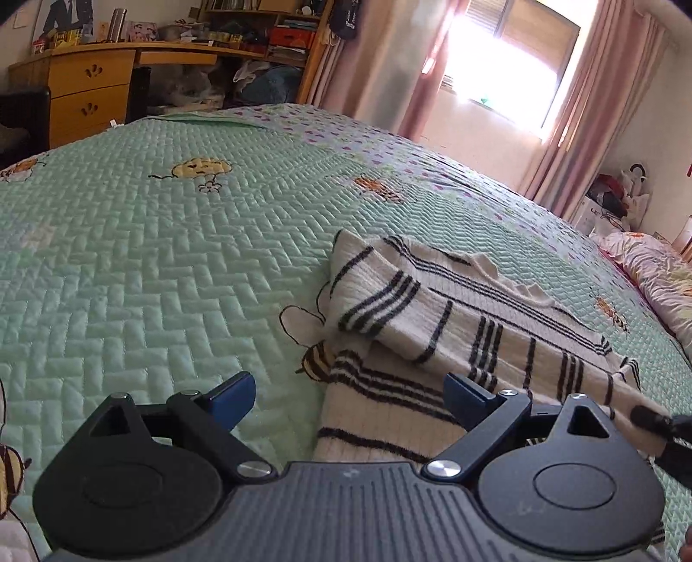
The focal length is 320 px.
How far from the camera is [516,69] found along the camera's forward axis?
1.753 metres

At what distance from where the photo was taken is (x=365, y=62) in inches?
67.23

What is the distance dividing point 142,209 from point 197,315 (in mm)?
179

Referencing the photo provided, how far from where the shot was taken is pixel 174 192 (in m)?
0.341

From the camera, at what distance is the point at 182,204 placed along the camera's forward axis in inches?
12.83

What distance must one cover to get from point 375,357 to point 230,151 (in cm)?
46.9

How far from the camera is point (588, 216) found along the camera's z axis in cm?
177.5

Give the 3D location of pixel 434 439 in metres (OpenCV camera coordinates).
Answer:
(0.052, 0.086, 0.180)

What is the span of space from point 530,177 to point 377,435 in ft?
7.953

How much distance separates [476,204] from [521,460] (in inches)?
33.20

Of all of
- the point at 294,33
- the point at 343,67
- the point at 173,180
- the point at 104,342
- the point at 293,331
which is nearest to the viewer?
the point at 104,342

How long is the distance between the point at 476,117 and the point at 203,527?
8.139ft

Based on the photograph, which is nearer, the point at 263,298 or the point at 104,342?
the point at 104,342

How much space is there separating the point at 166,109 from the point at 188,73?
35.7 centimetres

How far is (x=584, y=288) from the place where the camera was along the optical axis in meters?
0.593

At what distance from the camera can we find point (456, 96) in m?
1.865

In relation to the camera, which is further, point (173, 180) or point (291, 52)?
point (291, 52)

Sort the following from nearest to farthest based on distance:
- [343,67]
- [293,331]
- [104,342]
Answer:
[104,342], [293,331], [343,67]

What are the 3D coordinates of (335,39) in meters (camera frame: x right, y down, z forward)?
(-0.096, -1.654, 1.577)

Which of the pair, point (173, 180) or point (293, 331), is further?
point (173, 180)

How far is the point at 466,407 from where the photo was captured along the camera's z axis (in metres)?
0.116

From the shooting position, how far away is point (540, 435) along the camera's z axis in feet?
0.269

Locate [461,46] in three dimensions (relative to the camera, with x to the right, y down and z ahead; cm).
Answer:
(79.4, -179.6, 168.8)
